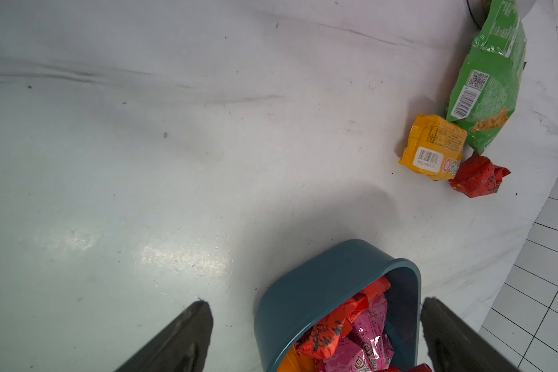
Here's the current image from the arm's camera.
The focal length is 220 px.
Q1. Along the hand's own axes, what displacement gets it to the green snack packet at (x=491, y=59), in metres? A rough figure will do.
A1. You'd move 0.19 metres right, 0.09 metres up and 0.19 metres forward.

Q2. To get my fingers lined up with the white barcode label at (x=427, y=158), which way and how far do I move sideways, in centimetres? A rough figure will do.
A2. Approximately 13 centimetres right.

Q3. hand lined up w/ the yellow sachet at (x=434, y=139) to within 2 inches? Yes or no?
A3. no

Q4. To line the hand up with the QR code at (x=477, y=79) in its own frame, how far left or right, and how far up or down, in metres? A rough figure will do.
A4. The alignment correction needed for the QR code at (x=477, y=79) in gripper coordinates is 0.18 metres right and 0.07 metres up.

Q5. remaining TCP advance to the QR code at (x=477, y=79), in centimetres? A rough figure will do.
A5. Close to 19 centimetres.

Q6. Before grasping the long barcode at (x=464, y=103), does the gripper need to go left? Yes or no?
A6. no

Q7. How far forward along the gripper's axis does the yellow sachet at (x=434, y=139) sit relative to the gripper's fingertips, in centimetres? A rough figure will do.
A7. Roughly 15 centimetres ahead of the tips.

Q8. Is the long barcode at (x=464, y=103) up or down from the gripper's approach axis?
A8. In the tool frame, pointing straight at the long barcode at (x=464, y=103) requires the gripper to move up.

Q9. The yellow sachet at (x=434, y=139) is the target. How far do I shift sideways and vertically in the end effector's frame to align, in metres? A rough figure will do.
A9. The in-plane displacement from the gripper axis to the yellow sachet at (x=434, y=139) amounts to 0.13 metres right and 0.02 metres up.

